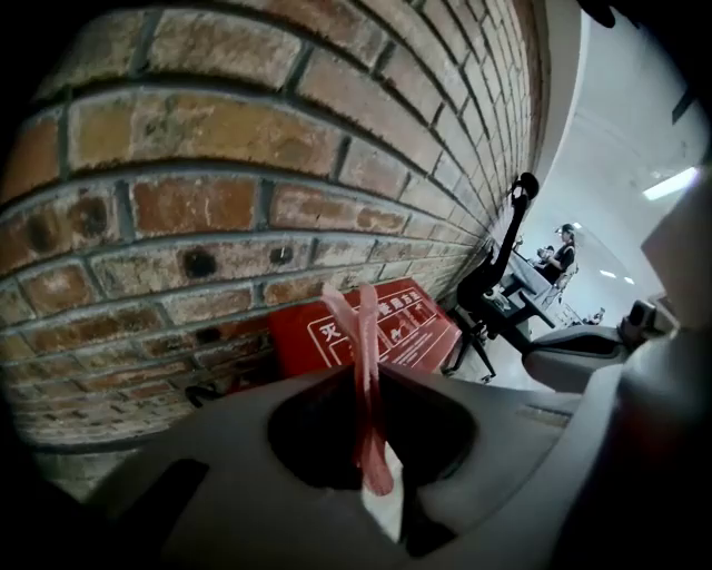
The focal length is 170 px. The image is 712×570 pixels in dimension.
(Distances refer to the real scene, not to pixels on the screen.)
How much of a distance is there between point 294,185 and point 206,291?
0.147 m

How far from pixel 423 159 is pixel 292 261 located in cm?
24.3

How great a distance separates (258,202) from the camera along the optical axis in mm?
131

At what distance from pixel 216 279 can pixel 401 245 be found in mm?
319

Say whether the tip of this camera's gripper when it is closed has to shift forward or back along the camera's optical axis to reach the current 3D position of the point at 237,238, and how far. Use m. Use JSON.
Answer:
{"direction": "forward", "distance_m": 0.029}

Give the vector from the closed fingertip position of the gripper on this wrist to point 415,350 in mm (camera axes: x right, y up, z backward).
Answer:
(84, -58, -149)

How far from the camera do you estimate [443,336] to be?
12.34 inches

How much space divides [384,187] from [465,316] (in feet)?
4.431

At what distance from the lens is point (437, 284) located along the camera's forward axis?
2.835 ft

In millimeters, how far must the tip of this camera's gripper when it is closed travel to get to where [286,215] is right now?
156

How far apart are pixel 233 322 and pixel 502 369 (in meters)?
1.785

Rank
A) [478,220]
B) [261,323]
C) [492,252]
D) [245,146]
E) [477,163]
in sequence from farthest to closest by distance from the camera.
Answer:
[492,252], [478,220], [477,163], [261,323], [245,146]

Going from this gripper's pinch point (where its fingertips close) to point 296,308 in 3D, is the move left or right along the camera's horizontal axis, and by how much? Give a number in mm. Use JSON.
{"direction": "left", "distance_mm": 95}

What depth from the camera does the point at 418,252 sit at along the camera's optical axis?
16.74 inches

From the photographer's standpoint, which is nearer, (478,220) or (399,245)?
(399,245)

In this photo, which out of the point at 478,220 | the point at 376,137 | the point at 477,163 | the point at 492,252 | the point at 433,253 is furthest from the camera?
the point at 492,252

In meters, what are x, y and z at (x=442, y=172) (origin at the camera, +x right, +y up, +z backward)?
(0.152, 0.205, -0.259)

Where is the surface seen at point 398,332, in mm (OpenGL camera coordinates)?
(66, -83, -273)

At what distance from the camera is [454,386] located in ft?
0.199

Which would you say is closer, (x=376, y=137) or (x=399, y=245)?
(x=376, y=137)

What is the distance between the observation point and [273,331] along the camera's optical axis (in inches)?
7.44

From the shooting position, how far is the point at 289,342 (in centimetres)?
18.6

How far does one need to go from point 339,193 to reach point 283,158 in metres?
0.074

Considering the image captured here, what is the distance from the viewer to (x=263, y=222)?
14.7 centimetres

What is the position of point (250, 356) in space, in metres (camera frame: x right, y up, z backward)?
(-0.203, -0.138, -0.267)

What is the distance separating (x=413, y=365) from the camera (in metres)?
0.234

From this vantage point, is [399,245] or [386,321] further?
[399,245]
